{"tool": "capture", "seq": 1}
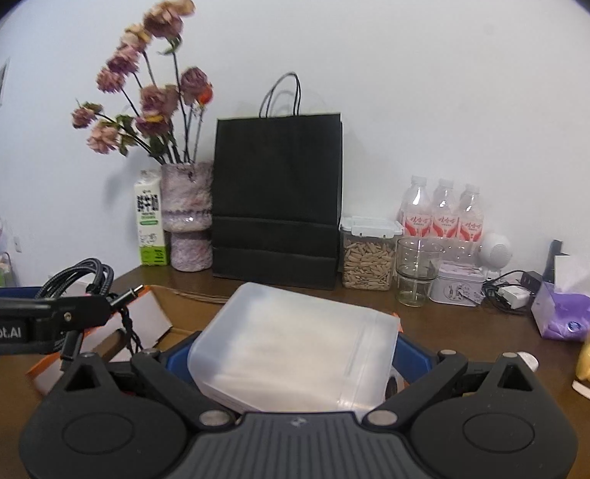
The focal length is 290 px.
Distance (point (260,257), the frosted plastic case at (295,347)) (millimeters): 461
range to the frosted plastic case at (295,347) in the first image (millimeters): 105
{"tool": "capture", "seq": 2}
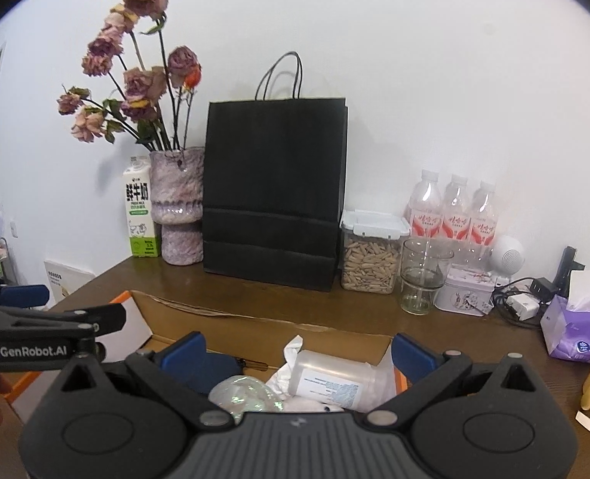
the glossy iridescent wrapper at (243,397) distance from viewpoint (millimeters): 186
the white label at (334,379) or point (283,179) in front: white label at (334,379)
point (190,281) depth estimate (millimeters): 516
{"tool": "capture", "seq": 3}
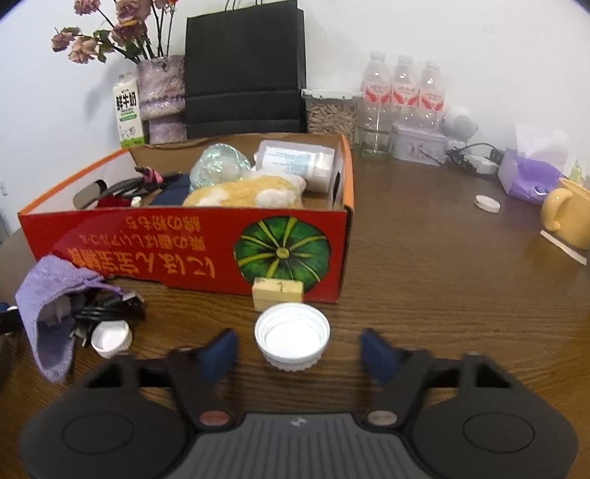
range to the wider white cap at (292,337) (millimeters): 148
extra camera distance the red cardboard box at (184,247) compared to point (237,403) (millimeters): 51
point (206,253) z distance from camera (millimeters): 180
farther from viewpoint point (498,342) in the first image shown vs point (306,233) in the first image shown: point (306,233) in the first image shown
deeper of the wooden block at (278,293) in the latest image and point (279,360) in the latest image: wooden block at (278,293) in the latest image
